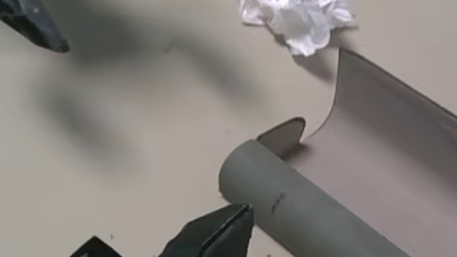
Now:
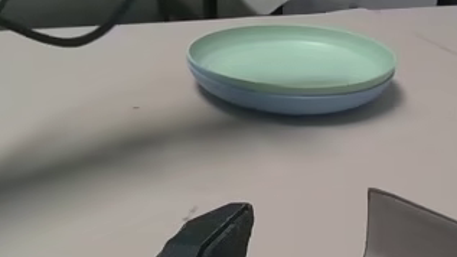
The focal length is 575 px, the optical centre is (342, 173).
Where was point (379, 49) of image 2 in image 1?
out of view
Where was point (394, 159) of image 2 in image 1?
[385, 14]
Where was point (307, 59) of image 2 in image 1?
out of view
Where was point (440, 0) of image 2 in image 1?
out of view
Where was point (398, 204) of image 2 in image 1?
[366, 66]
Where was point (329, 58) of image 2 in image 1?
out of view
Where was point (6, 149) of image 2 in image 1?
out of view
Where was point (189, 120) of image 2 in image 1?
out of view
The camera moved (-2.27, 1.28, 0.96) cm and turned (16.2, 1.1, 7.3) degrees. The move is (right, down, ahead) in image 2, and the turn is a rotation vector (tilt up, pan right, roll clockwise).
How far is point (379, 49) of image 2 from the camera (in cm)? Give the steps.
Same point in image 1: out of view, so can't triangulate
Depth ~ 57.7 cm
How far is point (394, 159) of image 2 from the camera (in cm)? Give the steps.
Same point in image 1: (385, 14)
Lens distortion: small
Without the rotation = (385, 14) rotated by (-16.2, -1.1, -7.3) degrees = (363, 177)
Shift in x = 363 - 394 = -31 px
Pixels from centre = 363 - 342 = 21 px
Depth = (focal length * move right - pixels from centre * move ahead) / shift = (575 * (-2.27) - 21 * 0.96) / (-31) = (-1305.25 - 20.16) / (-31) = -1325.41 / (-31) = 42.8 cm
